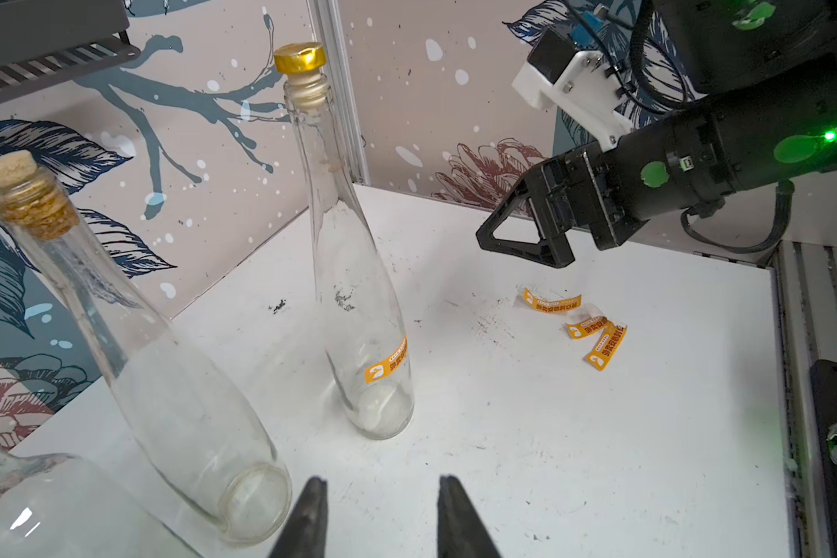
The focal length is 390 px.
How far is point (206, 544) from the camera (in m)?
0.358
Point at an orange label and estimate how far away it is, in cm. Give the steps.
Pixel: (389, 364)
Opposite edges: (366, 381), (407, 348)
Span in pixels = √((407 - 366)² + (381 - 348)²) = 53 px
Real span ≈ 4.5 cm
Distance from the camera = focal length × real span / span in pixels = 390 × 4.5 / 53 = 33.1 cm
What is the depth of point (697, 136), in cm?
22.4
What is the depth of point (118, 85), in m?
0.507
